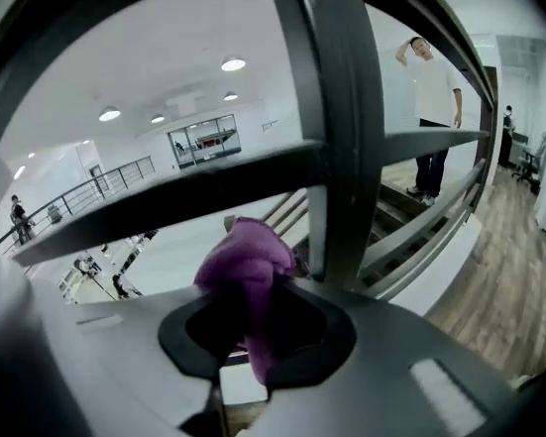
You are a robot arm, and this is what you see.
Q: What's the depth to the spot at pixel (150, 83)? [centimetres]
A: ~249.6 cm
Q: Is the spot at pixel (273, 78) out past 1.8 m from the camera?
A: yes
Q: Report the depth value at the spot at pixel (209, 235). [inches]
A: ~67.8 in
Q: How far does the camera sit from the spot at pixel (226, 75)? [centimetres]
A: ~348.9 cm
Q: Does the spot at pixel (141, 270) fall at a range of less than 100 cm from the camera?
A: no
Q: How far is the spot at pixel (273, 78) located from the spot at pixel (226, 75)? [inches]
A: ~78.0 in
